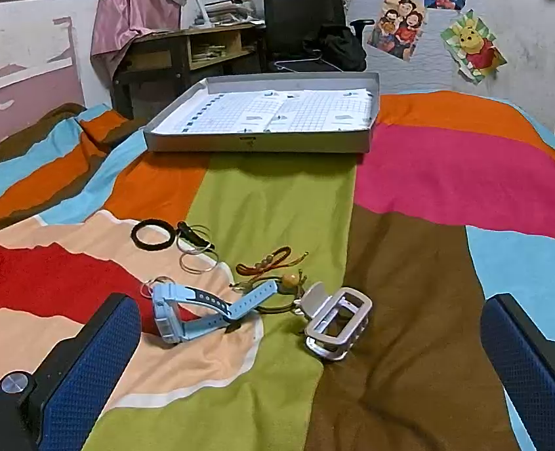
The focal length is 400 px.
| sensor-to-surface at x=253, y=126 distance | 609mm |
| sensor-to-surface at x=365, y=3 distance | 2034mm |
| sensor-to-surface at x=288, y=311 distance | 371mm |
